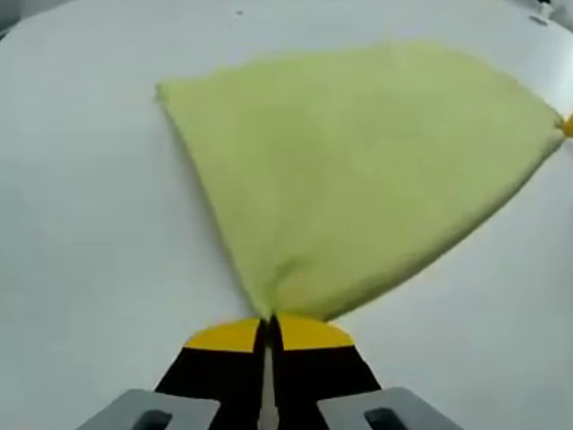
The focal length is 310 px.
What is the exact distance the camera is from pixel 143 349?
119mm

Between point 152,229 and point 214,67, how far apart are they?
0.612ft

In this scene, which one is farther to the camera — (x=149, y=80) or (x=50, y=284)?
(x=149, y=80)

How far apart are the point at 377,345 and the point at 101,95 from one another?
29.1 centimetres

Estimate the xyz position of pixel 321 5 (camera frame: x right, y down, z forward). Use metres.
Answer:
(0.062, -0.338, 0.427)

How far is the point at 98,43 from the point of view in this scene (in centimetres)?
32.4

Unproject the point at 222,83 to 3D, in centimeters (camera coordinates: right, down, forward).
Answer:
(-5.4, -11.0, 24.3)

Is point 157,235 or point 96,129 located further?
point 96,129

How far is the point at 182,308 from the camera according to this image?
133mm

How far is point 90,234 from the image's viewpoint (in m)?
0.152

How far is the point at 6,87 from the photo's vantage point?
0.260 m

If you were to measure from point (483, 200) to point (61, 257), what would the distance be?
25.5 centimetres

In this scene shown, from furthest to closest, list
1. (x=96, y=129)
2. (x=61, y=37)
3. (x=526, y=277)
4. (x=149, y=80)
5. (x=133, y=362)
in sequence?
(x=61, y=37) > (x=149, y=80) > (x=96, y=129) > (x=526, y=277) > (x=133, y=362)

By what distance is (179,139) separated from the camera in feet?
0.666

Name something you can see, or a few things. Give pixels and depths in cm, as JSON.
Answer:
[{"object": "white desk", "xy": [37, 235], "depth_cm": 14.6}, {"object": "garment", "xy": [358, 170], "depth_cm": 17.8}]

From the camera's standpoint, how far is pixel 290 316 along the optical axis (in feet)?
0.359

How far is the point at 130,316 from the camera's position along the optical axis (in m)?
0.127

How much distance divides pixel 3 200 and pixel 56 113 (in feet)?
0.350
